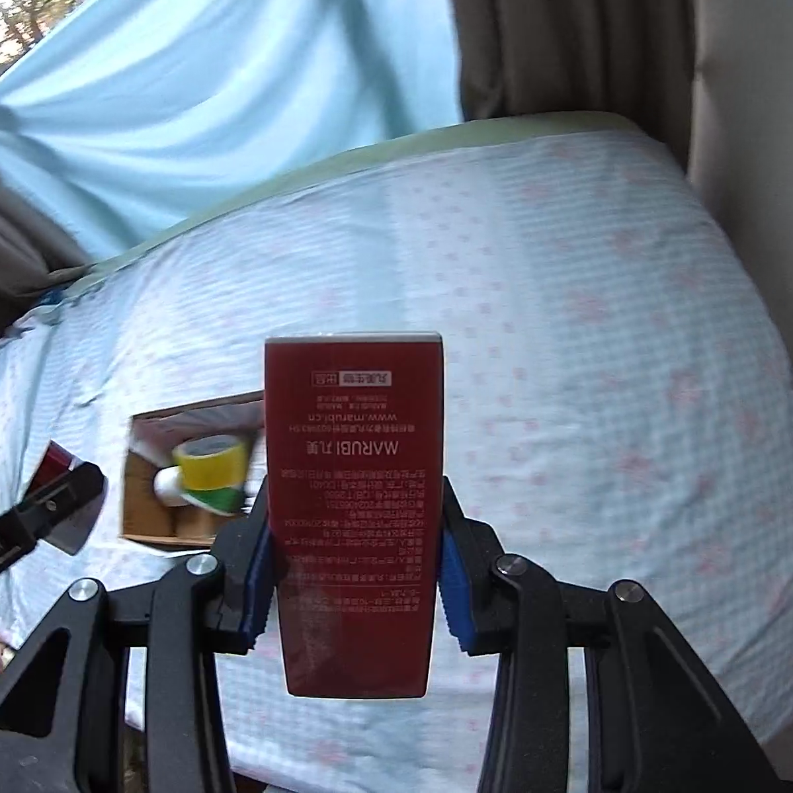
(1) Pick the farther one: the tall dark-red carton at pixel (356, 496) or the light blue curtain at pixel (194, 79).
Solution: the light blue curtain
(2) How wide is the tall dark-red carton at pixel (356, 496) where the fingers would close on it?
Solution: 40 mm
(3) Using depth, how far is the tall dark-red carton at pixel (356, 496) from the jar at pixel (55, 462)?
Solution: 215 mm
